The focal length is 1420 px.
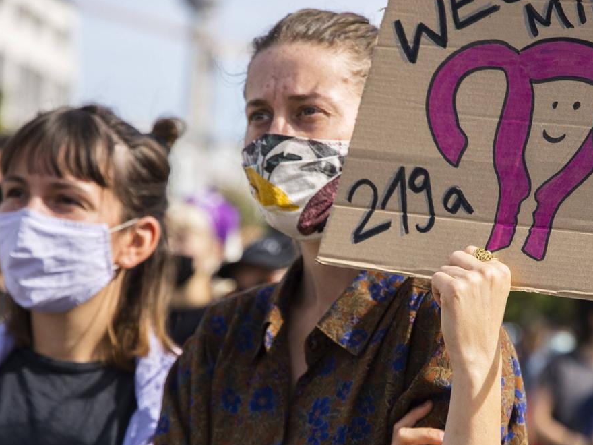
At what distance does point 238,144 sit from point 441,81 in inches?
34.1

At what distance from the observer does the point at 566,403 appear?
26.5ft

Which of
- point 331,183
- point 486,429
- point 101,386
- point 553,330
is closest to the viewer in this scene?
point 486,429

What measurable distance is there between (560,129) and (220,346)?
0.80m

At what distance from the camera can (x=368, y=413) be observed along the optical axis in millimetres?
2458

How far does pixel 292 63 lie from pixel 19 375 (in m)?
1.18

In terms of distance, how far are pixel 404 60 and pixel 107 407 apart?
4.36 ft

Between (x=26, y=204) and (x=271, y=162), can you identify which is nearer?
(x=271, y=162)

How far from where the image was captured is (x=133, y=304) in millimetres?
3555

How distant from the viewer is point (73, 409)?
10.9ft

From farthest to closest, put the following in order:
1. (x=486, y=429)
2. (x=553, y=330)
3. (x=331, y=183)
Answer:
1. (x=553, y=330)
2. (x=331, y=183)
3. (x=486, y=429)

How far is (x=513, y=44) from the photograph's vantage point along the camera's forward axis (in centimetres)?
234

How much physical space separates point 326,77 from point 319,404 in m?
0.61

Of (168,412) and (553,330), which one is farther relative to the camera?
(553,330)

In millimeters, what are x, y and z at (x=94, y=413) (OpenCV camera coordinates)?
(-467, 441, 3305)

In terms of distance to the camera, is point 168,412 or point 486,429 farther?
point 168,412

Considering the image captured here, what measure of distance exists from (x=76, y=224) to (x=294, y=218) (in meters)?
0.95

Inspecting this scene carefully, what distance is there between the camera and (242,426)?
2.56 meters

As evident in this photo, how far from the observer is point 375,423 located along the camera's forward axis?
2442 mm

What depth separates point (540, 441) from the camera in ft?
27.4

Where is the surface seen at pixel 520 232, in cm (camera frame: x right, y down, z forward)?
(36, 2, 229)

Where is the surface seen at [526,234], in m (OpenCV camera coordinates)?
(0.37, 0.02, 2.28)

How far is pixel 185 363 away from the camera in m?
2.73
